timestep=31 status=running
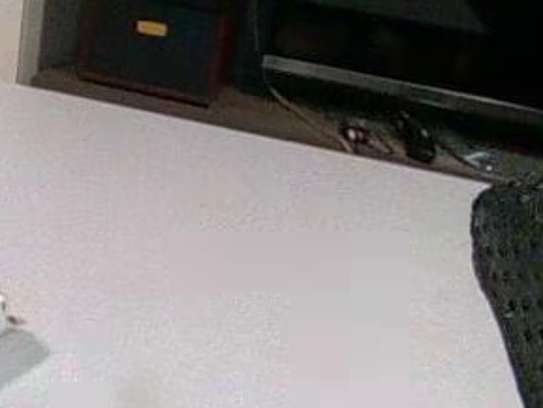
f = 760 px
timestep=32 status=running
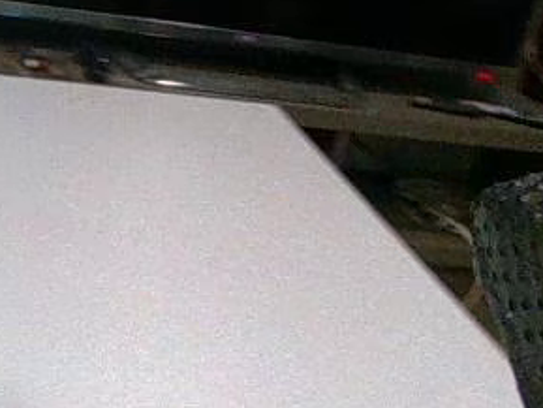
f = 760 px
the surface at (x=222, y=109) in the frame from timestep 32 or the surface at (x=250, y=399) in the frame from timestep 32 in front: the surface at (x=250, y=399) in the frame from timestep 32
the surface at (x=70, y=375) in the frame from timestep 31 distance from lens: 36.9 cm
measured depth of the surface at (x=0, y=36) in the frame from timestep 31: 114.8 cm
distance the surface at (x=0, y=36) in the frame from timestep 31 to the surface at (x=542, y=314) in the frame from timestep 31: 118.4 cm
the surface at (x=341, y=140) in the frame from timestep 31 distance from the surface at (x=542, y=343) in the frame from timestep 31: 109.4 cm
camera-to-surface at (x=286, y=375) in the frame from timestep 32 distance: 38.6 cm
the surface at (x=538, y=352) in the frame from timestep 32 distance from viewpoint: 9.5 cm
